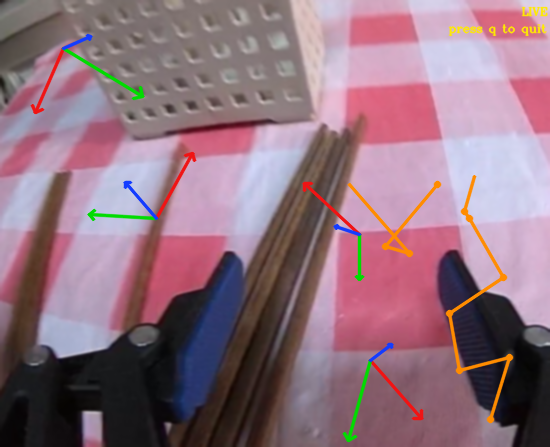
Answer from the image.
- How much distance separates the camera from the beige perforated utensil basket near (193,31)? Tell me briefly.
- 19.3 centimeters.
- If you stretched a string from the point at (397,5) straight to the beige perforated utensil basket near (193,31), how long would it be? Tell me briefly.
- Roughly 22.3 centimeters in a straight line.
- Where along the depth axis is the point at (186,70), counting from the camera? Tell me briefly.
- Around 21.5 centimeters.
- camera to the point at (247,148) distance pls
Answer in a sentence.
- Its depth is about 23.5 centimeters.
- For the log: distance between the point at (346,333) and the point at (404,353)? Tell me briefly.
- Around 2.5 centimeters, point to point.
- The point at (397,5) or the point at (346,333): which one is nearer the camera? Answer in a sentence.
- The point at (346,333) is in front.
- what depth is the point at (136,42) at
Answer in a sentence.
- I'd estimate 20.5 centimeters.
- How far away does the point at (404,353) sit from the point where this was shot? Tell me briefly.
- Close to 14.1 centimeters.
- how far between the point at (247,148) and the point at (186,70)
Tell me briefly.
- Straight line: 6.1 centimeters.
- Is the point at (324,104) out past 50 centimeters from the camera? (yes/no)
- no
